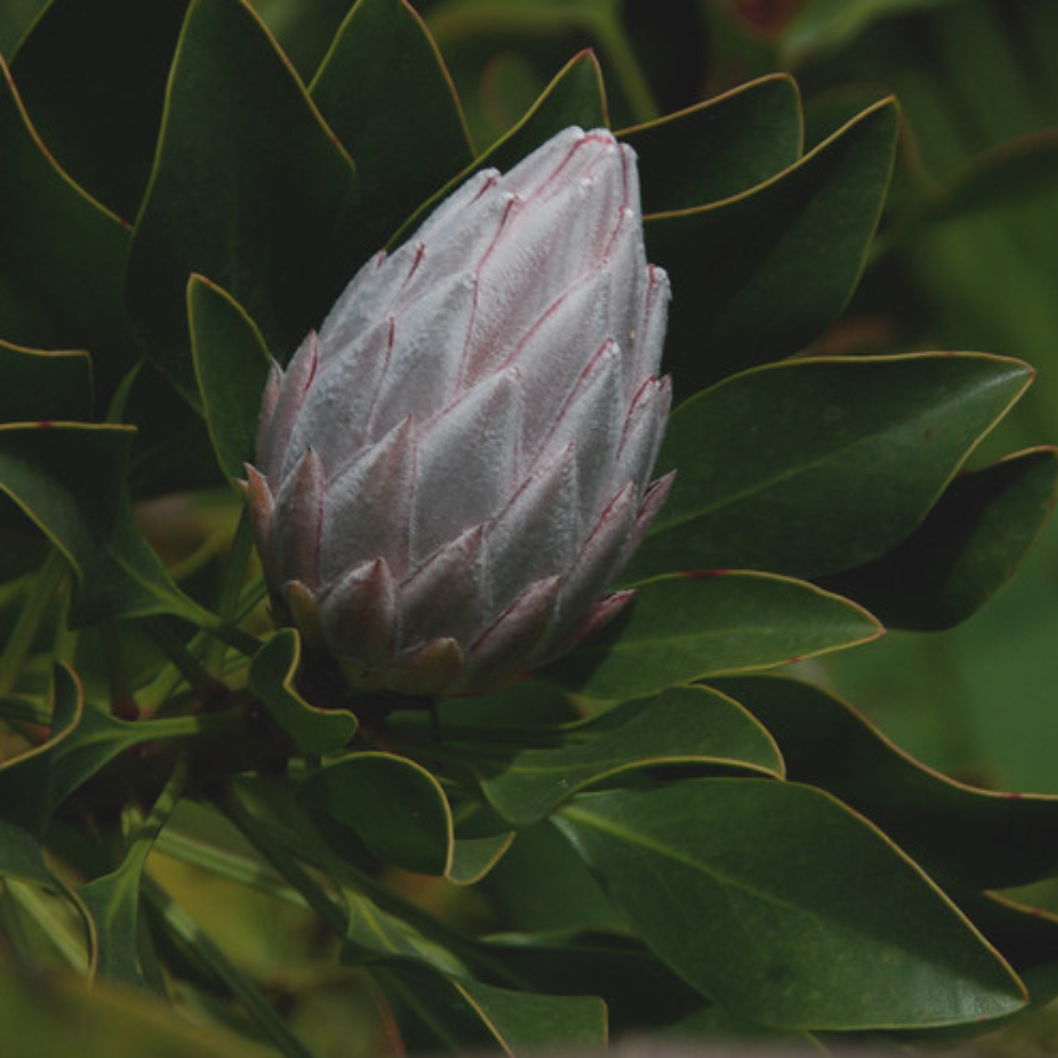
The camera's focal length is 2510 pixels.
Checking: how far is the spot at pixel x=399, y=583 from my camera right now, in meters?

It's about 0.499 m away.

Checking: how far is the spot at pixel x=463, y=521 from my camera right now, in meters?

It's about 0.496 m away.

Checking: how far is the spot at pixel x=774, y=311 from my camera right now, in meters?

It's about 0.556 m away.

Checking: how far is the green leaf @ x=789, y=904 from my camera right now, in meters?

It's about 0.500 m away.

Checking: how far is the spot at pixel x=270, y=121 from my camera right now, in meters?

It's about 0.518 m away.

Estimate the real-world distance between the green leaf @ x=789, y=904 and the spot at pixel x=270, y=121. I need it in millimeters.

About 190 mm apart.

